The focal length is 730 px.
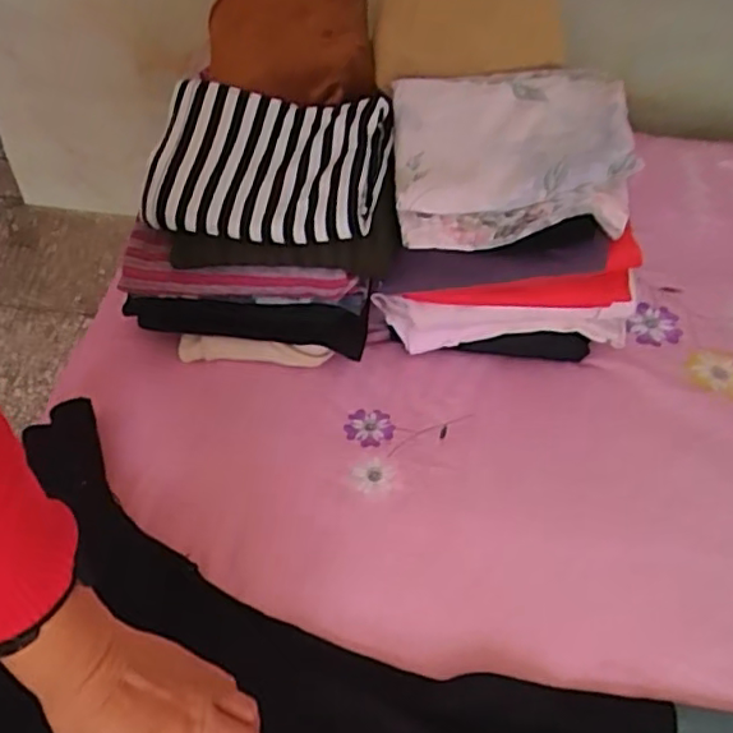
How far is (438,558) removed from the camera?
60.5cm

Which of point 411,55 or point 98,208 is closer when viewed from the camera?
point 411,55

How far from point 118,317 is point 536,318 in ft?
1.340

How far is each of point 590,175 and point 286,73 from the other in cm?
36.4

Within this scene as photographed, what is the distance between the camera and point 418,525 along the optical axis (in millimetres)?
624

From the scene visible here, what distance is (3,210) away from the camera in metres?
1.573

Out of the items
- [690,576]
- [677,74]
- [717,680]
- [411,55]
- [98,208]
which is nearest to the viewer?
[717,680]

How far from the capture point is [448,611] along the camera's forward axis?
57.6 cm

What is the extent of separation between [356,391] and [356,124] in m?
0.248

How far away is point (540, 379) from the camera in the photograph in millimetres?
731

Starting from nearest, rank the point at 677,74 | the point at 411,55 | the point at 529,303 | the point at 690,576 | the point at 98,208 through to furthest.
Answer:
the point at 690,576
the point at 529,303
the point at 411,55
the point at 677,74
the point at 98,208

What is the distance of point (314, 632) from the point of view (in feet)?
1.858

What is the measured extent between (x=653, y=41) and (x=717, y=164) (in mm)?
343

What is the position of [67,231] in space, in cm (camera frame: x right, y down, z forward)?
(-64.3, -28.9, 156.8)

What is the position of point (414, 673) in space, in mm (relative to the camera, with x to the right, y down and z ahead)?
(36, 229, 545)

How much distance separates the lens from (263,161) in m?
0.674

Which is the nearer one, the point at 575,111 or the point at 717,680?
the point at 717,680

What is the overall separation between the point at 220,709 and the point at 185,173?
455 mm

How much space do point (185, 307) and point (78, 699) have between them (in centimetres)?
38.0

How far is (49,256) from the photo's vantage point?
1.546 metres

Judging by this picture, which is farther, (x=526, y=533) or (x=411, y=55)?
(x=411, y=55)

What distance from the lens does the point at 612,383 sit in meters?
0.710

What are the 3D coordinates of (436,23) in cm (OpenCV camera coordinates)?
(8.2, -40.3, 85.9)
